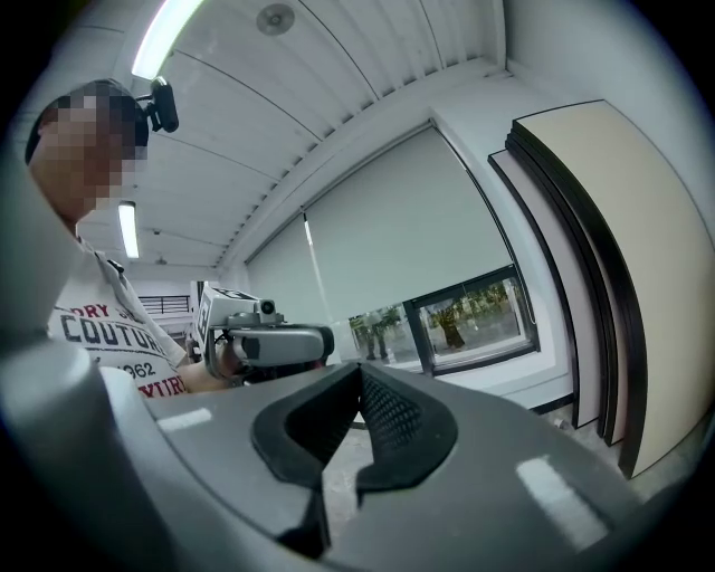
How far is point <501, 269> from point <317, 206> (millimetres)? 1903 mm.
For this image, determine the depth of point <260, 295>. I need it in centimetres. 241.1 cm.
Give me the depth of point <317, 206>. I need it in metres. 1.834 m.
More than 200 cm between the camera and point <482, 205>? No.
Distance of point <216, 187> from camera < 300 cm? Yes.
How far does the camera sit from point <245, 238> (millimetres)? 2265 mm.
